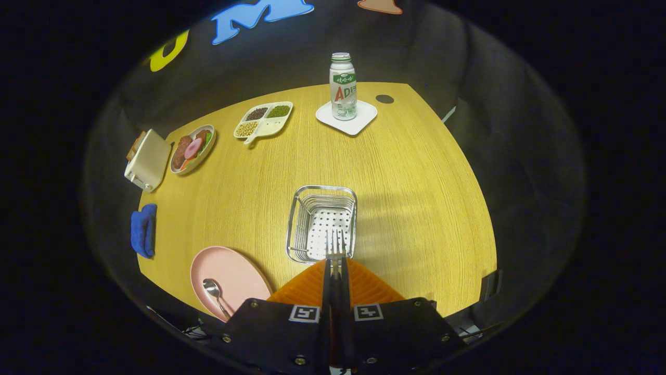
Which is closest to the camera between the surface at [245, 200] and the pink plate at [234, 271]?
the pink plate at [234, 271]
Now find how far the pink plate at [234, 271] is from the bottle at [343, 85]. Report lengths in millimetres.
451 millimeters
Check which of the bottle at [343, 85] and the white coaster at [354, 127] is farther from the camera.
the white coaster
